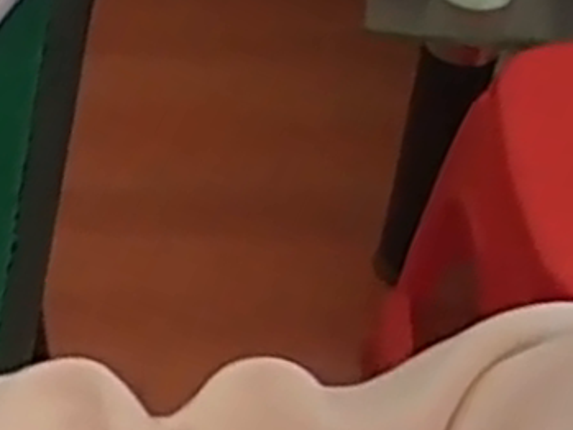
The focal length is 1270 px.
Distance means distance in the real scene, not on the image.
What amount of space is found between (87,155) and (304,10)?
1.026ft

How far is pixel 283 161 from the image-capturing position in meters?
1.495

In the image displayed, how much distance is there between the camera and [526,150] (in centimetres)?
111.4

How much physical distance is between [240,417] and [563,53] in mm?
718

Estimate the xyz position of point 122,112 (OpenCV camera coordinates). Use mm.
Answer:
(-191, -119, 1464)

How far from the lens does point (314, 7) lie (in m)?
1.522

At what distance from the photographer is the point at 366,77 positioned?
147.3cm

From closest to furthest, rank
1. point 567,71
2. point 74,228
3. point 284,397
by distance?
point 284,397
point 567,71
point 74,228

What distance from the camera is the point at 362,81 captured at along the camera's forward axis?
4.847ft

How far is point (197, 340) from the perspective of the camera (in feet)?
4.873

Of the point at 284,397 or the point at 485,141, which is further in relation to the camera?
the point at 485,141

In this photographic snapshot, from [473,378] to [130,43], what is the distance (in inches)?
45.81

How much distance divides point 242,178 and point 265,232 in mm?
70

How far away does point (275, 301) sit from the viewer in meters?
1.509

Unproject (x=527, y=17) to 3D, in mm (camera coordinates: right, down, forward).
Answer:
(209, -172, 1101)

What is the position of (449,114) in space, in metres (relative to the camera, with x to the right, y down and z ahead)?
(0.155, -0.097, 1.214)

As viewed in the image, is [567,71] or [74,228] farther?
[74,228]

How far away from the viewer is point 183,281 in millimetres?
1481

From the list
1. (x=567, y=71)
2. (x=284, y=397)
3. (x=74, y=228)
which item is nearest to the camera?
(x=284, y=397)

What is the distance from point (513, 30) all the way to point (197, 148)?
1.621ft

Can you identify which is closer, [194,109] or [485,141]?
[485,141]

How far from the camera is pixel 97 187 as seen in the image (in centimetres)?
145.3

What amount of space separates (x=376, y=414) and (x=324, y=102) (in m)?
1.114
